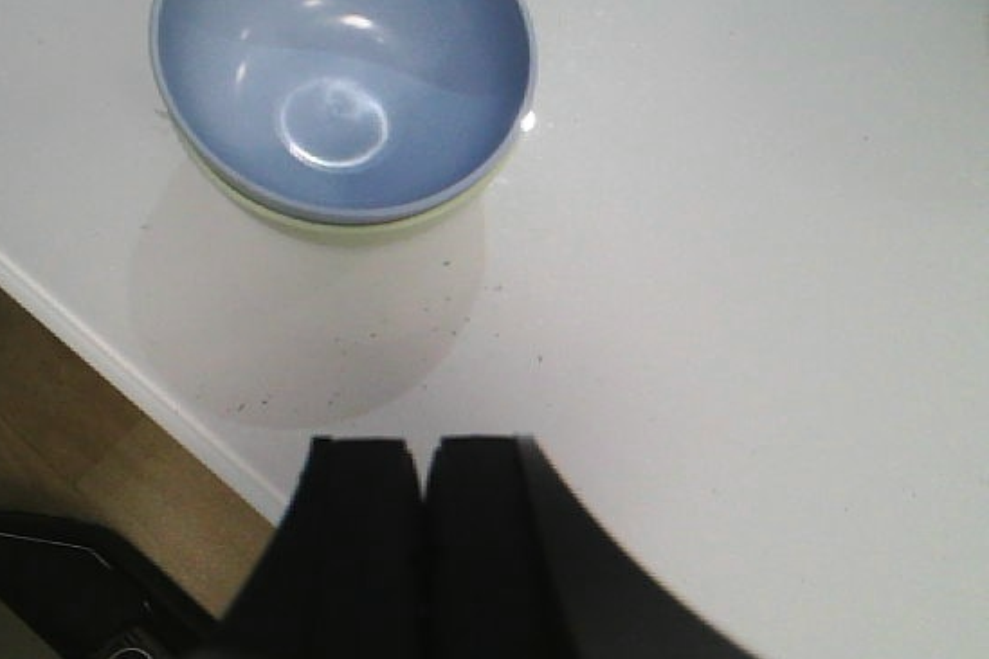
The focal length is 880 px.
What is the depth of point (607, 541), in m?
0.093
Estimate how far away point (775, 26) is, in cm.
41.0
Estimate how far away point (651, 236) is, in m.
0.366
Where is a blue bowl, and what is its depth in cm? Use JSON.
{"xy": [343, 38], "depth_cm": 36.7}
